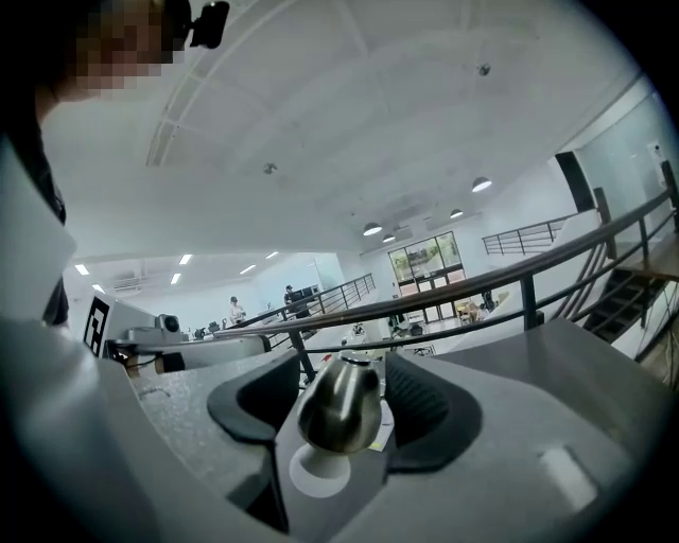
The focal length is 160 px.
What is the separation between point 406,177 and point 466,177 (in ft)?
8.359

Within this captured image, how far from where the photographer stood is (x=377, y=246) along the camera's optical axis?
6.949 m

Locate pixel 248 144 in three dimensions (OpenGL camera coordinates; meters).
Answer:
(-1.445, 1.985, -1.932)

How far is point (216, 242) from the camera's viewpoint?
7.015 ft

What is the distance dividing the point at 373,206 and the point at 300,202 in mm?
2524

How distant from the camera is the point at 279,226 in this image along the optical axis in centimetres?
330.4

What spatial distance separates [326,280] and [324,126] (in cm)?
450.8

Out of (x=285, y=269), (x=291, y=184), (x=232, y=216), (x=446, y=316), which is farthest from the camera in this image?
(x=446, y=316)

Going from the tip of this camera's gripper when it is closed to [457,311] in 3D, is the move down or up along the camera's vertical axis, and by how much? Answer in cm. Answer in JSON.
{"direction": "down", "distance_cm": 197.6}

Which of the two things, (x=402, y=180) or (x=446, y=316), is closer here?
(x=402, y=180)

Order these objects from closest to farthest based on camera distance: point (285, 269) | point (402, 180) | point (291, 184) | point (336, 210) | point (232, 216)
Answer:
point (232, 216) → point (291, 184) → point (402, 180) → point (336, 210) → point (285, 269)

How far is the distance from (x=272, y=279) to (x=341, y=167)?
4.865m

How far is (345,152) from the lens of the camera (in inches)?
109.98

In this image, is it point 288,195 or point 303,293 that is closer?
point 288,195

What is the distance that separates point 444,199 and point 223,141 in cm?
726.9

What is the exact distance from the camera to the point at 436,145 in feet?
9.466

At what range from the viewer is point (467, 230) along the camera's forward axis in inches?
230.81

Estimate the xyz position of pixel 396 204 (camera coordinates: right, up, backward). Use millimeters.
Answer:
(2006, 2373, -5319)

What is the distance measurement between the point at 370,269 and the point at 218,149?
21.142ft

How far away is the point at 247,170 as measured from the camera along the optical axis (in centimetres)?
242.3

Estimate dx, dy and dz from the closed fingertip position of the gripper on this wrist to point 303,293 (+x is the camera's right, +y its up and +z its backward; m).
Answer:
(-1.053, -0.620, -4.453)

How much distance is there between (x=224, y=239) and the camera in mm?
2247

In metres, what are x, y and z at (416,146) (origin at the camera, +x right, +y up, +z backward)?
(1.740, 2.826, -2.915)

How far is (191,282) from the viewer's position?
4303 millimetres

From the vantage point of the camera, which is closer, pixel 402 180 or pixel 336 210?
pixel 402 180

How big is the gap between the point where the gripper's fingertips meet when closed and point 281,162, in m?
3.436

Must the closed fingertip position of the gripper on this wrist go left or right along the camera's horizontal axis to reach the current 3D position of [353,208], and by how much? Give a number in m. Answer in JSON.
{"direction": "right", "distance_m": 0.448}
